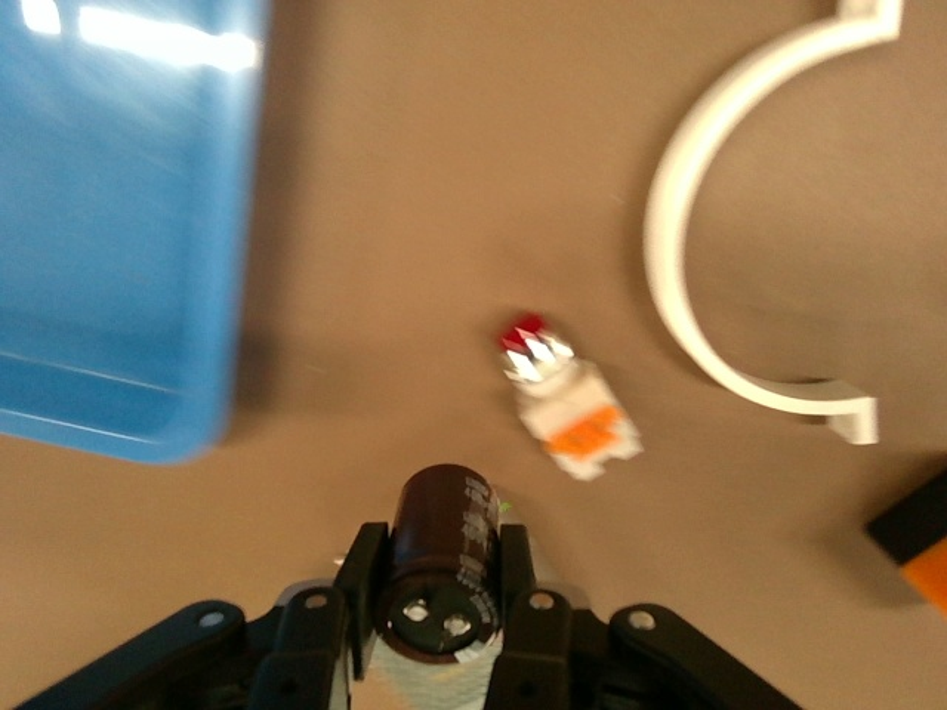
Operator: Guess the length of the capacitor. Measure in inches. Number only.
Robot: 2.0
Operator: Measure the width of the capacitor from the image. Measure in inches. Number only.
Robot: 1.0
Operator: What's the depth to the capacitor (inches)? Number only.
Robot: 4.9
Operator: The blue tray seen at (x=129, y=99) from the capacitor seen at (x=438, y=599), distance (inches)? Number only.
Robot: 9.3
